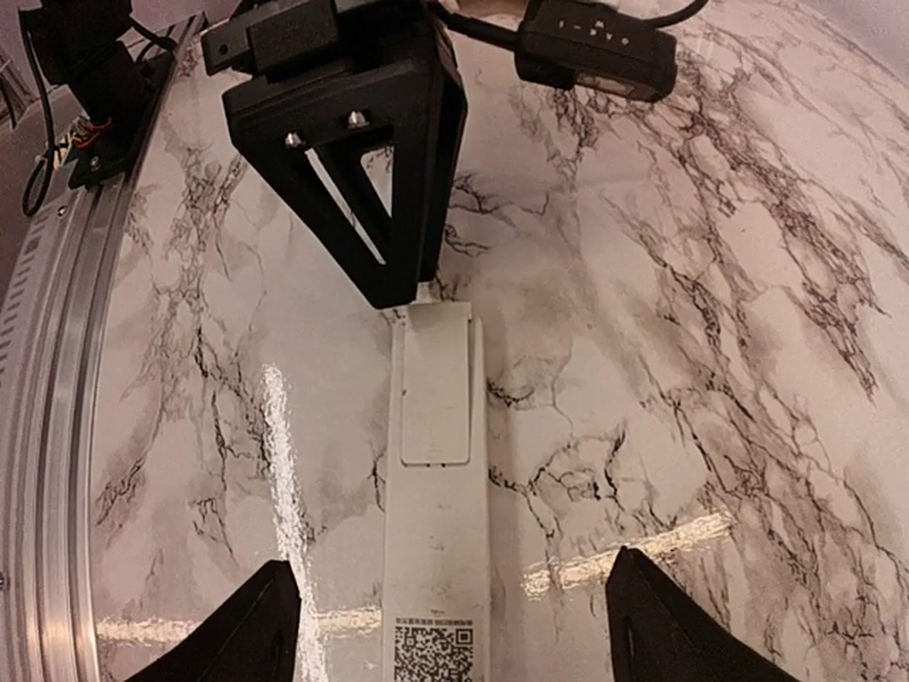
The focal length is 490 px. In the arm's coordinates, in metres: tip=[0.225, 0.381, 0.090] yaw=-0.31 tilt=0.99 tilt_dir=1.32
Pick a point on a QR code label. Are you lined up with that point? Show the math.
QR code label: at (433, 650)
Spot straight below the gripper: (469, 586)
Gap right in the picture ≈ -0.011 m
Gap up in the picture ≈ -0.021 m
Picture right, in the arm's axes = (cos(yaw), sin(yaw)) = (cos(-0.31), sin(-0.31)) = (0.952, -0.305)
Picture up, in the arm's axes = (-sin(yaw), cos(yaw)) = (0.305, 0.952)
Move = gap right × picture right + gap up × picture up = -0.011 × (0.952, -0.305) + (-0.021) × (0.305, 0.952) = (-0.017, -0.017) m
New position = tip + move = (0.225, 0.381) + (-0.017, -0.017) = (0.208, 0.364) m
Distance to move = √((-0.017)² + (-0.017)²) = 0.024 m
Lined up (within 0.02 m)? 0.024 ≥ 0.02, so no
